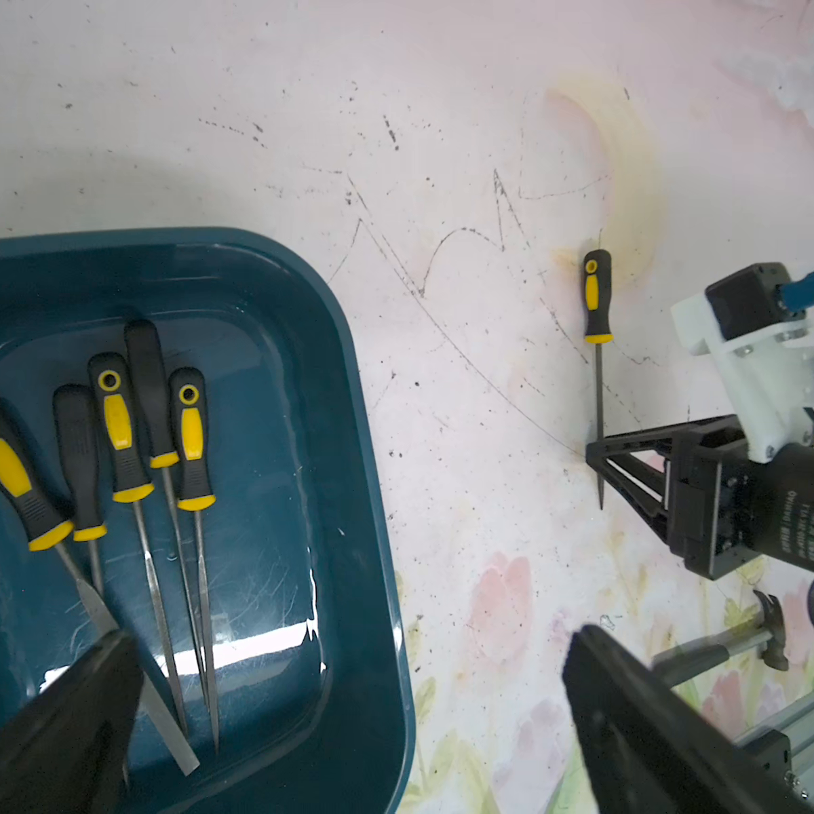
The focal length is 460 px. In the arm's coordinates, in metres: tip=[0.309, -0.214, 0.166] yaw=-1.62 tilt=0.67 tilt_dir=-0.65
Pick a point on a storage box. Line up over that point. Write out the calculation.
Storage box: at (346, 394)
Spot straight below the gripper: (234, 524)
Gap right in the image ≈ 0.035 m
Gap up in the image ≈ 0.058 m
Image right, in the arm's axes = (cos(yaw), sin(yaw)) = (cos(-1.62), sin(-1.62)) = (-0.049, -0.999)
Image up, in the arm's axes = (-sin(yaw), cos(yaw)) = (0.999, -0.049)
Move = gap right × image right + gap up × image up = 0.035 × (-0.049, -0.999) + 0.058 × (0.999, -0.049) = (0.056, -0.038) m
Target = tip + move = (0.309, -0.214) + (0.056, -0.038) = (0.365, -0.252) m
Distance to move = √(0.056² + (-0.038)²) = 0.068 m
Lined up before the move (within 0.02 m)? 0.068 ≥ 0.02, so no
